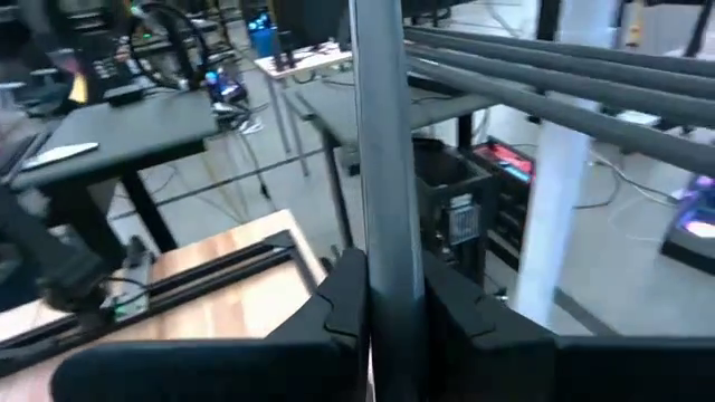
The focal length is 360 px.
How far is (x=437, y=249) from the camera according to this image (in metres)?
1.235

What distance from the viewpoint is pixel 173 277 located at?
732 millimetres

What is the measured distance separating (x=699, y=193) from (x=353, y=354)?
2115mm

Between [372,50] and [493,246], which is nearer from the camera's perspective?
[372,50]

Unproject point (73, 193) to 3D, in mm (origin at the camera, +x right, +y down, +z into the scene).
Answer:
(-665, -15, 848)

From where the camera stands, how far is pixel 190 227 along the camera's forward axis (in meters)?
2.243

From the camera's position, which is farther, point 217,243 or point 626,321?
point 626,321

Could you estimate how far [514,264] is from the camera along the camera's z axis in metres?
1.706

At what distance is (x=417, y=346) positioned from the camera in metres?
0.079

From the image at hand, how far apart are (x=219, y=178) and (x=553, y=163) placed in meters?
2.725

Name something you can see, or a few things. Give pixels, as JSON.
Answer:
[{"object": "hanger", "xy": [380, 145]}]

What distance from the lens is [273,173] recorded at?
2.718m

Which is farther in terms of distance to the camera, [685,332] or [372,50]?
[685,332]

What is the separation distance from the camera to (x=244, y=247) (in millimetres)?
790

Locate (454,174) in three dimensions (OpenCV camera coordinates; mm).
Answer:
(323, -82, 1164)

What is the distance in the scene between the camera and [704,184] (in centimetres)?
153.5

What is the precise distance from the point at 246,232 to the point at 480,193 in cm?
74.9

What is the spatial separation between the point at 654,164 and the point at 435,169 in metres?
1.882
